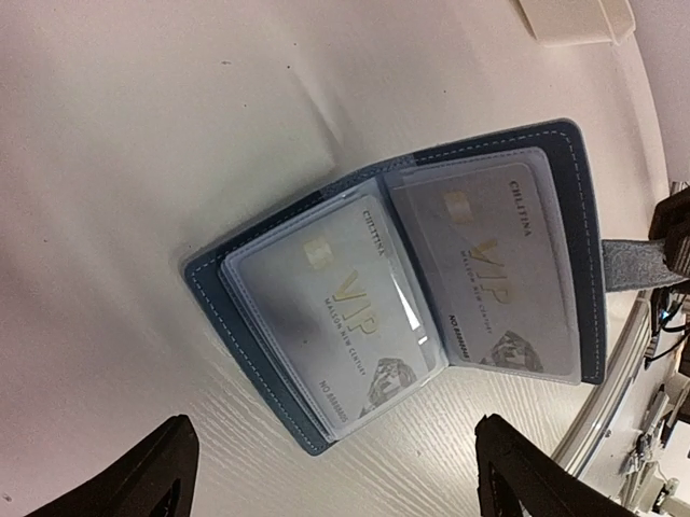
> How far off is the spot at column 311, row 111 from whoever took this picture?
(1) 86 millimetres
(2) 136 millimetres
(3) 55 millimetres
2
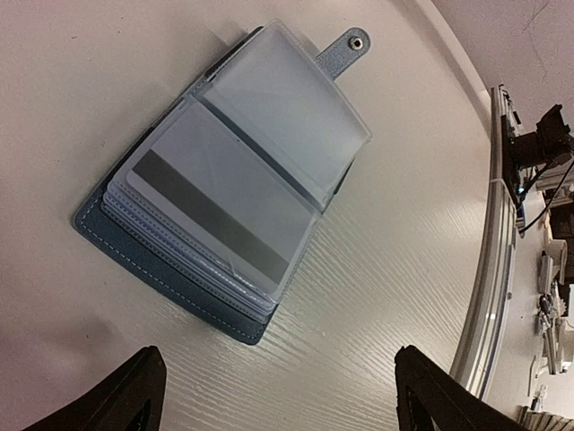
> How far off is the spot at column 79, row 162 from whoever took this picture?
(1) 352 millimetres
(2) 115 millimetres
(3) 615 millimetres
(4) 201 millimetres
2
